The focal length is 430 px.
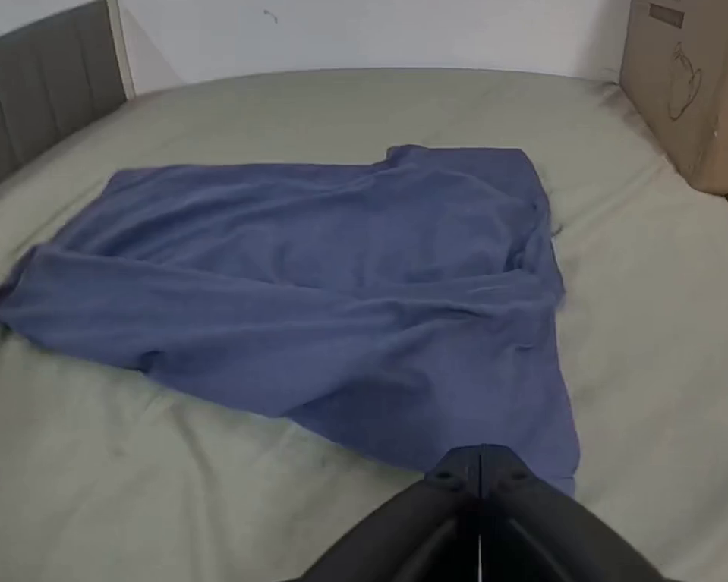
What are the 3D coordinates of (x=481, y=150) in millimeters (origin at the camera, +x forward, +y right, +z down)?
(495, 139, -173)

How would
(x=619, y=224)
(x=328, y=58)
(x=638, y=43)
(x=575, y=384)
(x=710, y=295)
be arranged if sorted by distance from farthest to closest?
(x=328, y=58) > (x=638, y=43) > (x=619, y=224) > (x=710, y=295) > (x=575, y=384)

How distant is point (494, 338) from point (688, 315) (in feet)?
0.583

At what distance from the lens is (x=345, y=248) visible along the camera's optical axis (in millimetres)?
407

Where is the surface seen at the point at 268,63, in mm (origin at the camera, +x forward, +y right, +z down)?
(1122, -304, -634)

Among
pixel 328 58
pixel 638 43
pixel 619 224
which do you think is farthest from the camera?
pixel 328 58

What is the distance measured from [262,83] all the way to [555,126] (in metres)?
0.767

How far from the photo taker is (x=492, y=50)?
930 mm

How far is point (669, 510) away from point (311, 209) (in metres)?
0.419

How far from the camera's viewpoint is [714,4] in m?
0.342

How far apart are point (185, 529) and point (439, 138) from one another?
1.854ft

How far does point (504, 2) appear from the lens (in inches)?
33.15

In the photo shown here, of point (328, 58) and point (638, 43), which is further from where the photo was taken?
point (328, 58)

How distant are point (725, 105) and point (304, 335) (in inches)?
21.28

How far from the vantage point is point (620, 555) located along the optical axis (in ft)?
0.179

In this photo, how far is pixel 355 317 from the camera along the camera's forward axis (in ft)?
1.029

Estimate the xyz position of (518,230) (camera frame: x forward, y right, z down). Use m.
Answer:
(0.377, 0.142, -0.056)

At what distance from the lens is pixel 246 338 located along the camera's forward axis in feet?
1.035

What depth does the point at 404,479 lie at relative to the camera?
235mm

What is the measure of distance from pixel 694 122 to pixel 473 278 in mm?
431

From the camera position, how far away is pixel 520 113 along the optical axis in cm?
66.9

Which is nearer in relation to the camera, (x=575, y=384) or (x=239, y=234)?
(x=575, y=384)

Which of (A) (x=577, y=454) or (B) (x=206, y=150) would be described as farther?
(B) (x=206, y=150)
